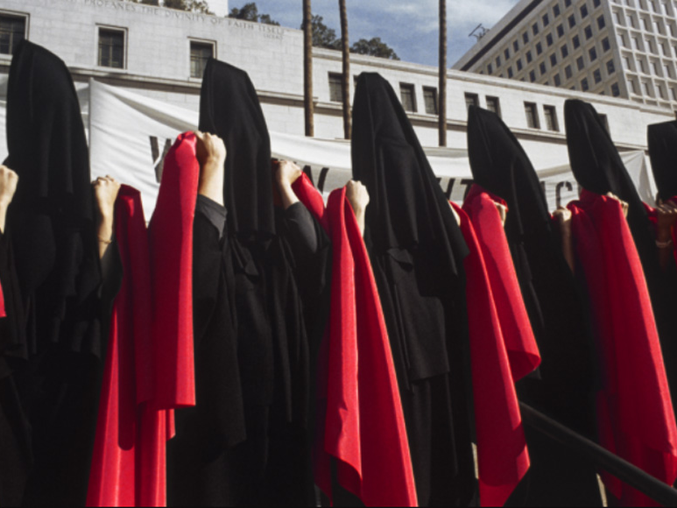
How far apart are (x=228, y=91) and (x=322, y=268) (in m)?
0.78

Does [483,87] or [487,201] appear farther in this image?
[483,87]

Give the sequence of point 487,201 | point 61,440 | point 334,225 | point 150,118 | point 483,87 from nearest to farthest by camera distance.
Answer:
point 61,440 < point 334,225 < point 487,201 < point 150,118 < point 483,87

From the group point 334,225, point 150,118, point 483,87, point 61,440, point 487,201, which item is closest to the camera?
point 61,440

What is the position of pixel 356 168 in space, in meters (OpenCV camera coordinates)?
(0.08, -0.37, 2.27)

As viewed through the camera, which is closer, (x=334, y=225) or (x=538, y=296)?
(x=334, y=225)

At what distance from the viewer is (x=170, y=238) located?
5.53 ft

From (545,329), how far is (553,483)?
0.66 m

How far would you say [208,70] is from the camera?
2.02 m

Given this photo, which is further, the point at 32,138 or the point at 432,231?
the point at 432,231

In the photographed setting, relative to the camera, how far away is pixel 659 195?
3.12 meters

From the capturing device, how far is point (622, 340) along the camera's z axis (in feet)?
7.41

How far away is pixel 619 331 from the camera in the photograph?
2282 millimetres

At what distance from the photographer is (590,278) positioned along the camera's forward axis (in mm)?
2497

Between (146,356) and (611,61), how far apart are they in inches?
2450

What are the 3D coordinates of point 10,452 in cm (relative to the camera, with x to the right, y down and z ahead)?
(-94, 57, 150)

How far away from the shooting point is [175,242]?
1.66 meters

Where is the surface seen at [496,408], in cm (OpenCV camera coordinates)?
(58, 57, 191)

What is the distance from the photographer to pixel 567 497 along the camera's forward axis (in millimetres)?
2205

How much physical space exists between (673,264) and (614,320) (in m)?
0.68

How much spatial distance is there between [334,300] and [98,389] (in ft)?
2.65

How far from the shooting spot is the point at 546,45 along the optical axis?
59.7 meters

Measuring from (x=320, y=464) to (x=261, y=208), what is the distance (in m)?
0.93
